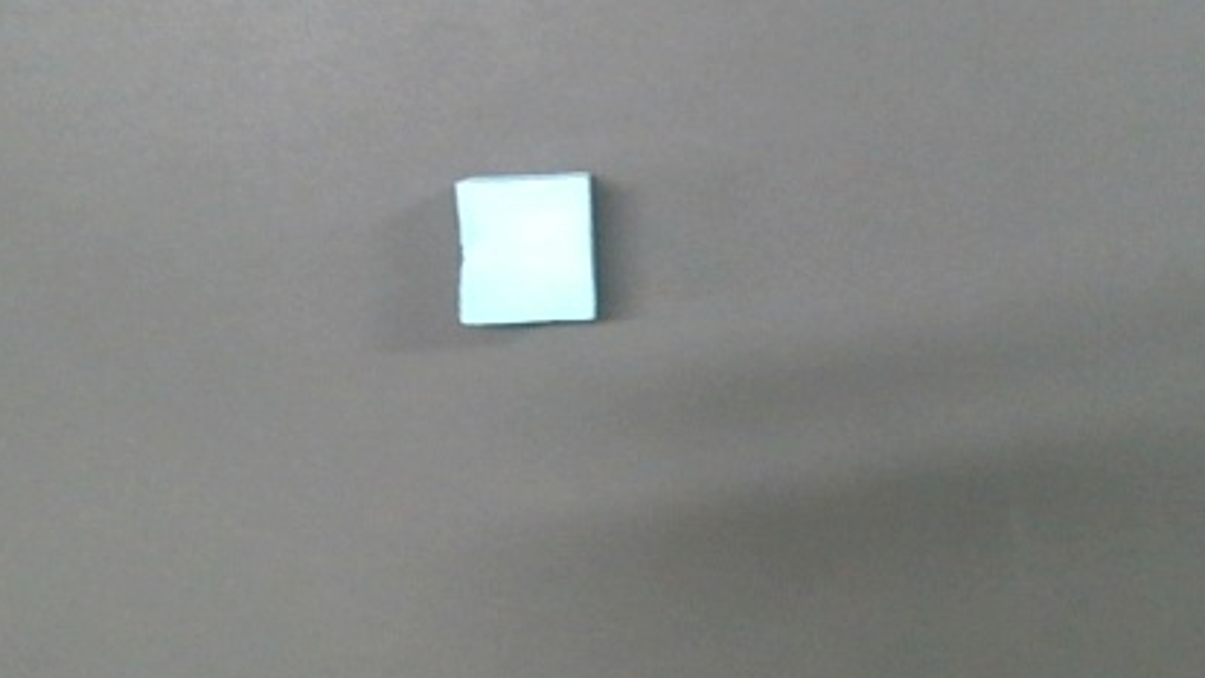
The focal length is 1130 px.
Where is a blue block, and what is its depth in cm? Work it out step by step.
Position in the image: (528, 240)
Opposite edges: (523, 174), (529, 320)
Size in the image = √((529 - 523)² + (320 - 174)²) = 146 px
Real size ≈ 6.3 cm
Distance = focal length × real size / size in the image = 1130 × 6.3 / 146 = 48.8 cm
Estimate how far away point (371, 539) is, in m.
0.578
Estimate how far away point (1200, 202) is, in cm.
54.7
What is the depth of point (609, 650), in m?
0.591
